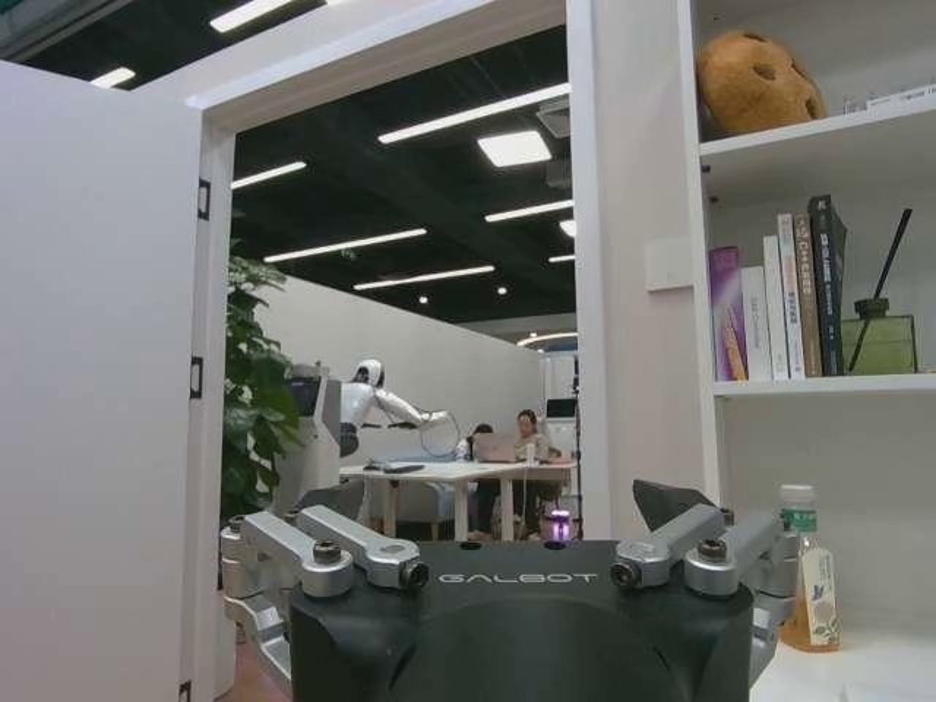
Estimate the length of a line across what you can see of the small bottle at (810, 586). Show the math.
Real size ≈ 20.4 cm
Opposite edges: (810, 486), (810, 651)
Apparent size = 651 - 486 = 165 px
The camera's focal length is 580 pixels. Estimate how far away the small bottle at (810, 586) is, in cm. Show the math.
Depth = focal length · real size / apparent size = 580 · 20.4 / 165 = 71.7 cm
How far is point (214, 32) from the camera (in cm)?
394.5
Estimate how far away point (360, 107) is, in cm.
519.8
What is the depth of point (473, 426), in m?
6.197
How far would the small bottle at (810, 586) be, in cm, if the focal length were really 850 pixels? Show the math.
Depth = focal length · real size / apparent size = 850 · 20.4 / 165 = 105.1 cm
